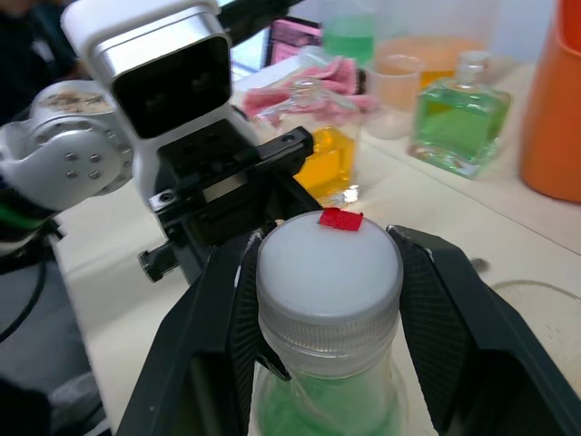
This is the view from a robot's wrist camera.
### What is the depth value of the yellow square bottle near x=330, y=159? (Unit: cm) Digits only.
34.9

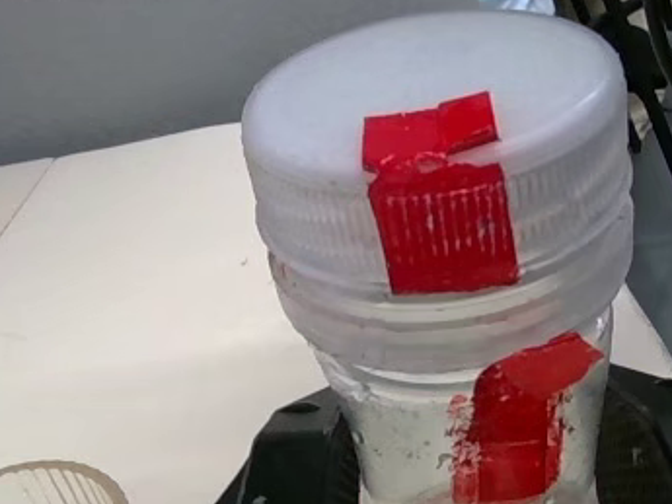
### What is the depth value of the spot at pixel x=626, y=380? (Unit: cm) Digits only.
8.1

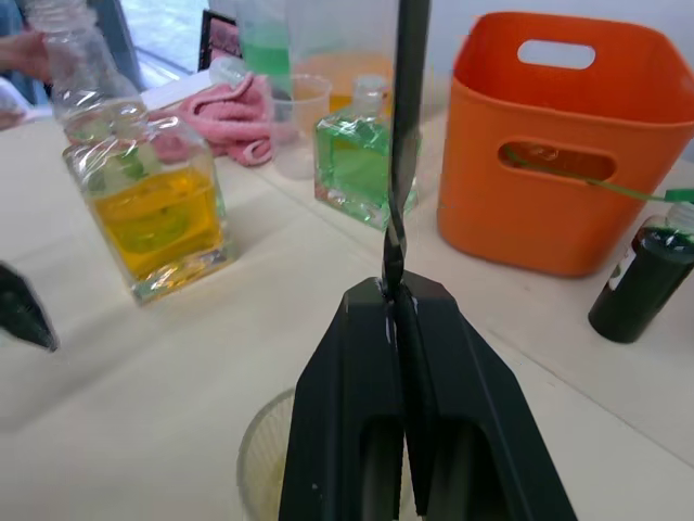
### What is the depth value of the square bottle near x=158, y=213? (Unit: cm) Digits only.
30.3

